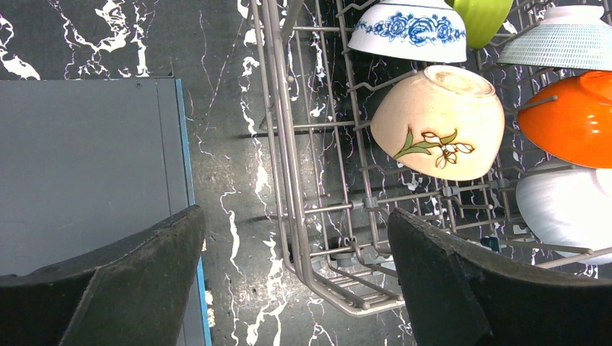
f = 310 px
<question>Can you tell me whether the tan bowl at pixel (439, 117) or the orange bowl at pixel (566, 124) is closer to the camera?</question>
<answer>tan bowl</answer>
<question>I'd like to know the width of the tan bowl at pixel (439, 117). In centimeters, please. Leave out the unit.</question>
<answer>10.2</answer>
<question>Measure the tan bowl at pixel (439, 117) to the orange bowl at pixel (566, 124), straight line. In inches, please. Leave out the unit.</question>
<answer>6.4</answer>
